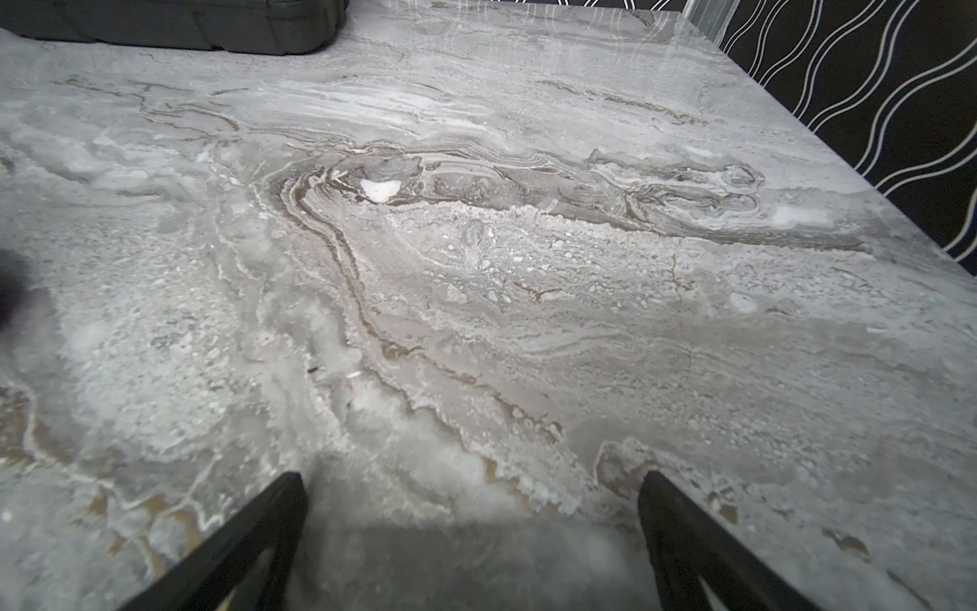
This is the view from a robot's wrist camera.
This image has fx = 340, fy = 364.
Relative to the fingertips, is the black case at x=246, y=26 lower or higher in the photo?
higher
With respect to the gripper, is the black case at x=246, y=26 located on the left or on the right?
left
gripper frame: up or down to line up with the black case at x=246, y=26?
up
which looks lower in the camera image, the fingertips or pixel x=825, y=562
pixel x=825, y=562
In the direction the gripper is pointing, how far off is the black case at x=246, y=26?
about 23.2 cm
